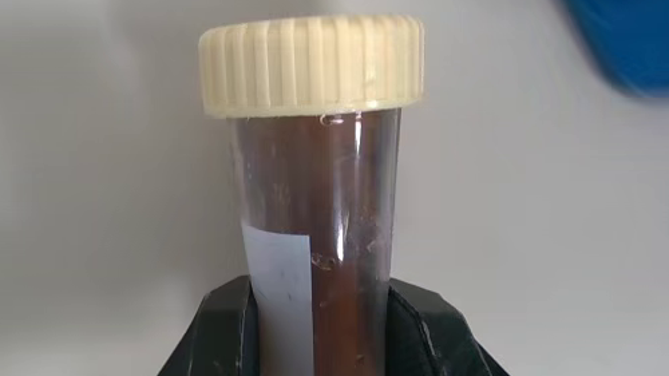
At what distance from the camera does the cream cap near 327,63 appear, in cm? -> 7.0
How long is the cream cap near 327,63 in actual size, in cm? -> 3.2
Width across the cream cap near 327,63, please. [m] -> 0.012
